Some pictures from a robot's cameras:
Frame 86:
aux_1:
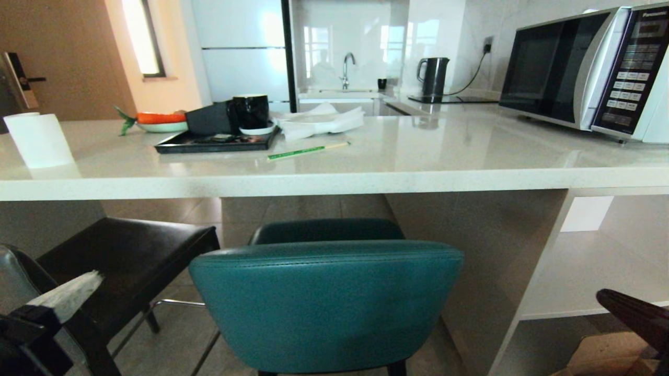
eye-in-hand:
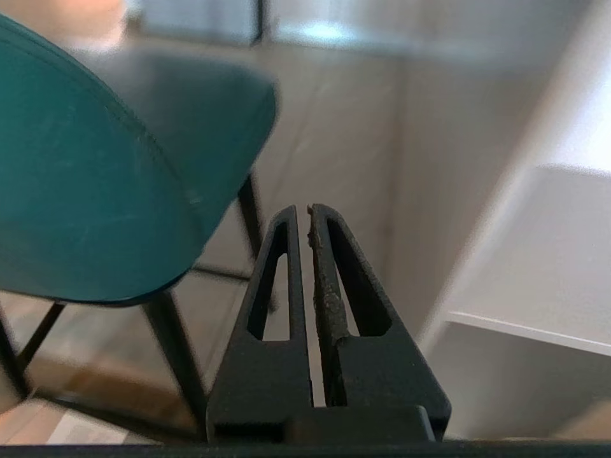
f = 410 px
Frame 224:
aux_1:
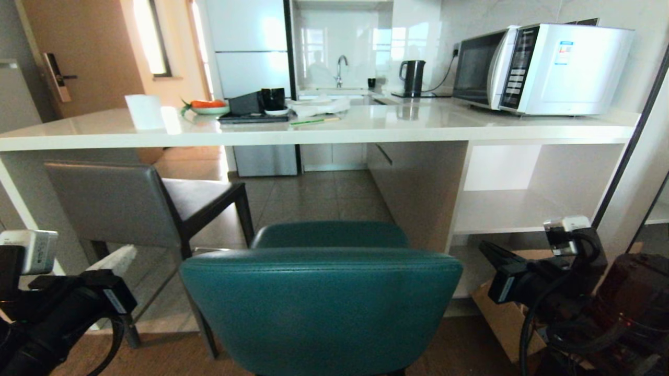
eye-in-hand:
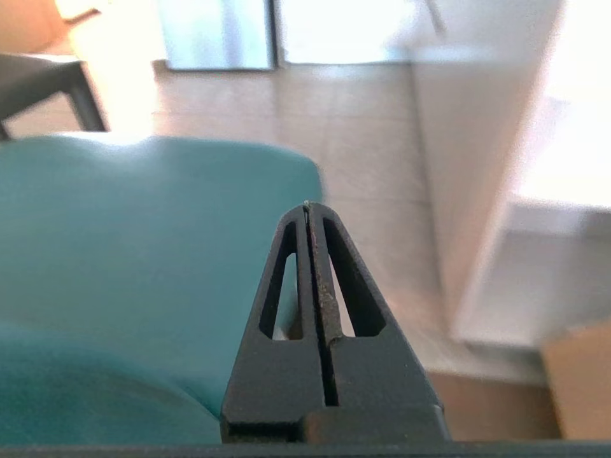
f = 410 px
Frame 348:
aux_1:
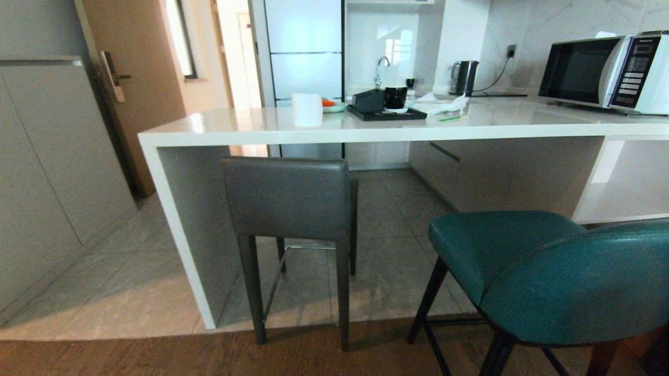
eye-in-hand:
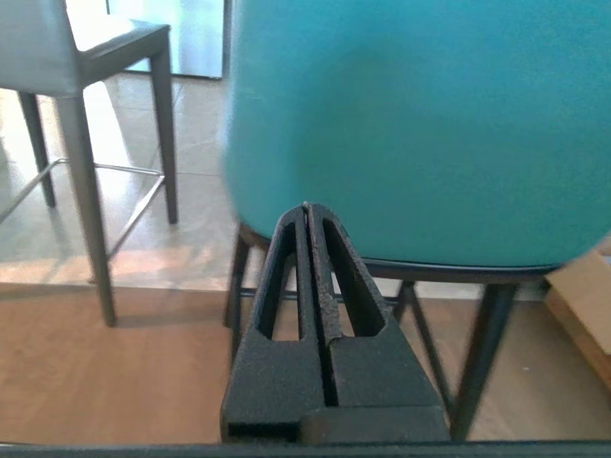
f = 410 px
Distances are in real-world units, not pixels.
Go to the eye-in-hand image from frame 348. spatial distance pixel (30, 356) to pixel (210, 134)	48 inches
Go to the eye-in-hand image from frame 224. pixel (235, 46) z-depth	87 inches
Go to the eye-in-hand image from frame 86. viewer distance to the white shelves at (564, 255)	21 inches
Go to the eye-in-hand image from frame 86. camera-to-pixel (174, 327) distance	19 inches
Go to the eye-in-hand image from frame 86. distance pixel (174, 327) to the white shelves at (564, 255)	19 inches
